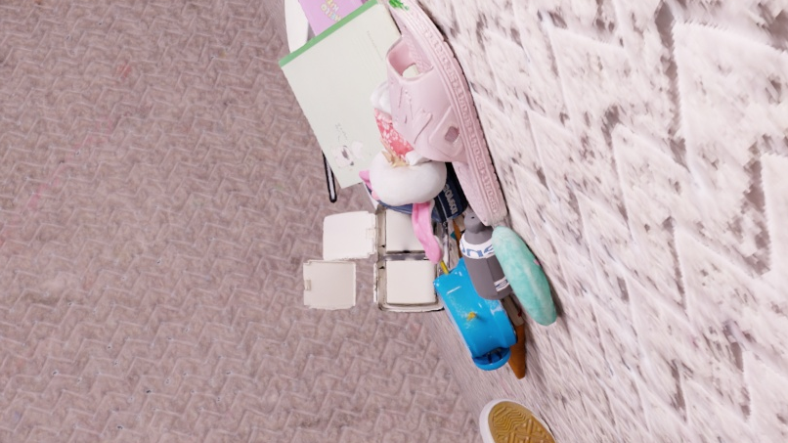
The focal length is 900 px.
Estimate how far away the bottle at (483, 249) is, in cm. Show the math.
Edges: (466, 208), (495, 300)
Physical size: about 10.0 cm
Apparent size = sqrt((495 - 466)^2 + (300 - 208)^2) = 96 px
Depth = focal length * physical size / apparent size = 900 * 10.0 / 96 = 93.8 cm
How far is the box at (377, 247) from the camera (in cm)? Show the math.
Edges: (302, 268), (437, 268)
Physical size: about 17.7 cm
Apparent size = 437 - 302 = 135 px
Depth = focal length * physical size / apparent size = 900 * 17.7 / 135 = 118.0 cm
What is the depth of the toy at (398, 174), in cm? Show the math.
Edges: (383, 83), (437, 264)
Physical size: about 19.6 cm
Apparent size = sqrt((437 - 383)^2 + (264 - 83)^2) = 189 px
Depth = focal length * physical size / apparent size = 900 * 19.6 / 189 = 93.3 cm
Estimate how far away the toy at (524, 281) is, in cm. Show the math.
Edges: (499, 225), (551, 324)
Physical size: about 10.3 cm
Apparent size = sqrt((551 - 499)^2 + (324 - 225)^2) = 112 px
Depth = focal length * physical size / apparent size = 900 * 10.3 / 112 = 82.8 cm
